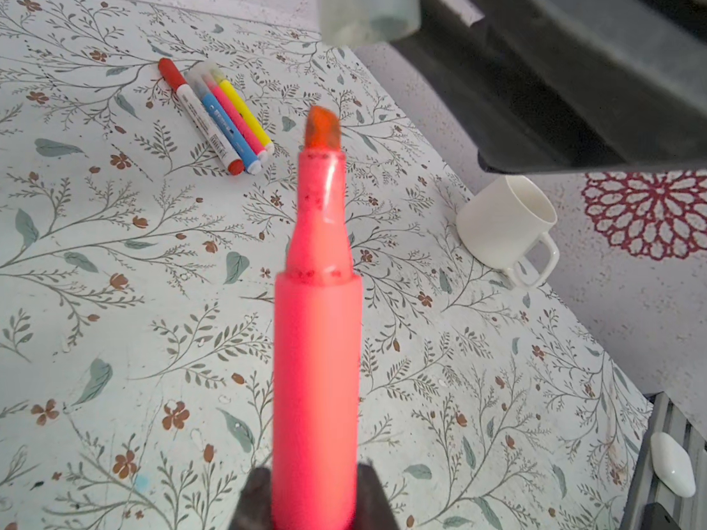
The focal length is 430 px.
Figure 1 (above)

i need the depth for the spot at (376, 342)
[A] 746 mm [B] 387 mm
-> B
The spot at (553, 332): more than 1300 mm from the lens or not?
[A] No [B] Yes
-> A
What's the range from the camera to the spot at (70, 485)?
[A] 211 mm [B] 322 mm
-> A
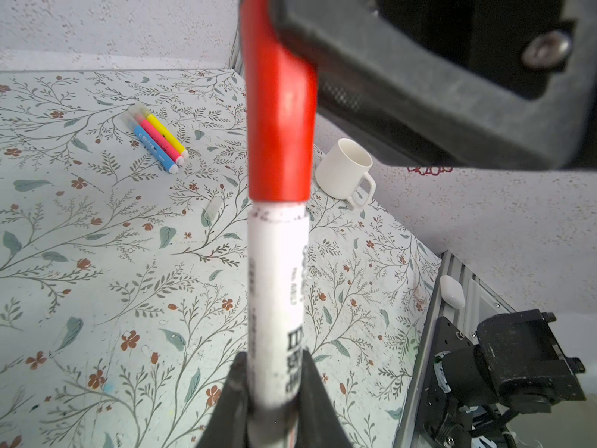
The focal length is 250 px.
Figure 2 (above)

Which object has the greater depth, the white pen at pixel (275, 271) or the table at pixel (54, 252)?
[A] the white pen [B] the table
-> B
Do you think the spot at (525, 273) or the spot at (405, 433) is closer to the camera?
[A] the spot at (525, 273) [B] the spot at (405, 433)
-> B
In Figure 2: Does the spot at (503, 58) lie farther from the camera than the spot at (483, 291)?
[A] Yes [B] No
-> B
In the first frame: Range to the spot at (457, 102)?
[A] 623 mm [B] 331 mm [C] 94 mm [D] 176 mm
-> C
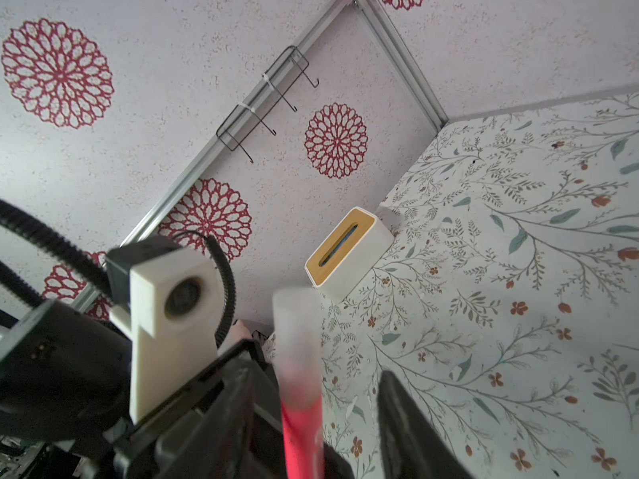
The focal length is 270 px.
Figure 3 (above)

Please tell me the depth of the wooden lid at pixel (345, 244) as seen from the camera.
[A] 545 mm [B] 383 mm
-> A
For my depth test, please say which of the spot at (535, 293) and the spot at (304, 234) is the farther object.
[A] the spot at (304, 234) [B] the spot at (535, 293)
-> A
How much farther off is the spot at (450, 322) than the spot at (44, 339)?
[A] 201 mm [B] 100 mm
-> A
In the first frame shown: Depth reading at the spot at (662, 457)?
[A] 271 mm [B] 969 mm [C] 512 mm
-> C
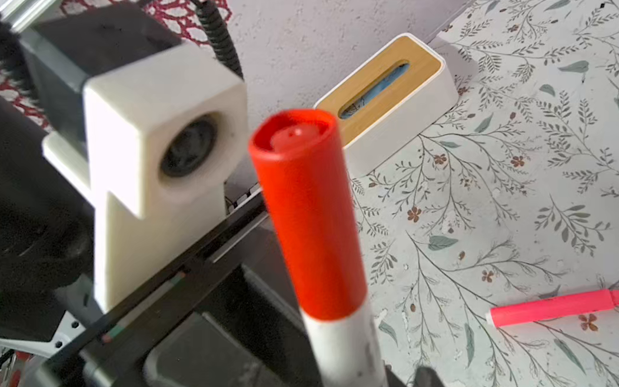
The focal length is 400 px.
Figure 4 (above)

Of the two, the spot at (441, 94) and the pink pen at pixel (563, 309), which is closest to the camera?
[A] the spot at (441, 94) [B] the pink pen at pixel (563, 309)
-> B
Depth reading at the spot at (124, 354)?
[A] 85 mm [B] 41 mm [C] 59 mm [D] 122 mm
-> D
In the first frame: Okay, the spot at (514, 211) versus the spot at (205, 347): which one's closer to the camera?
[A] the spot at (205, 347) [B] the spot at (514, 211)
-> A
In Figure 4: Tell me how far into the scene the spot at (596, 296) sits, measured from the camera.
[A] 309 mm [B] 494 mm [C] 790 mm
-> A
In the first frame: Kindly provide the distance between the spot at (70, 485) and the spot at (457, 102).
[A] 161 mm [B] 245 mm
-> B
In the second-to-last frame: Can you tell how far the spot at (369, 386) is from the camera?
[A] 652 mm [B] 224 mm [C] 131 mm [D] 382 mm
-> D
